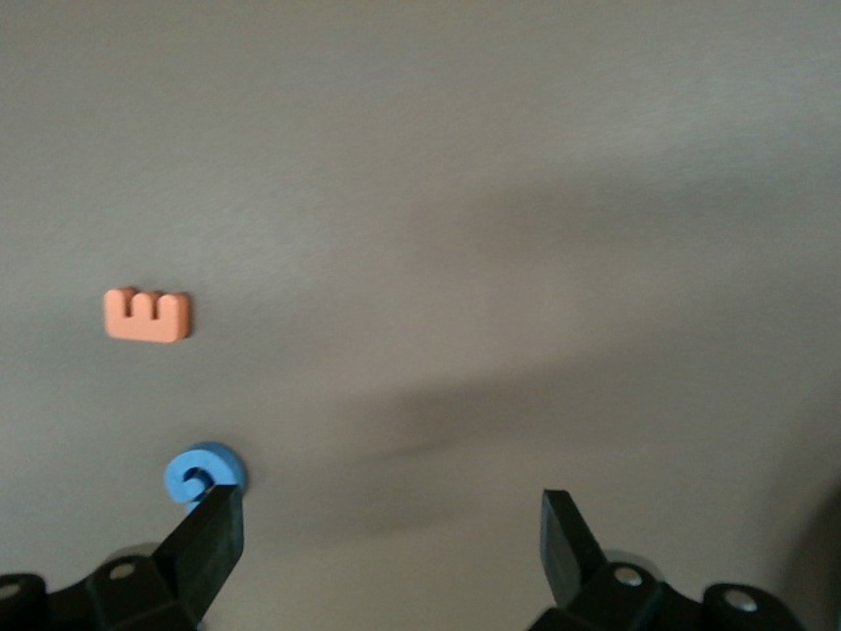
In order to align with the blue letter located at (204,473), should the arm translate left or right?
Left.
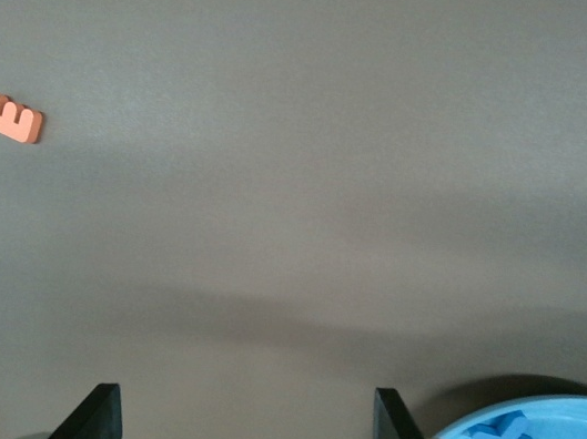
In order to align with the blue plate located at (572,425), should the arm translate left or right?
Right.
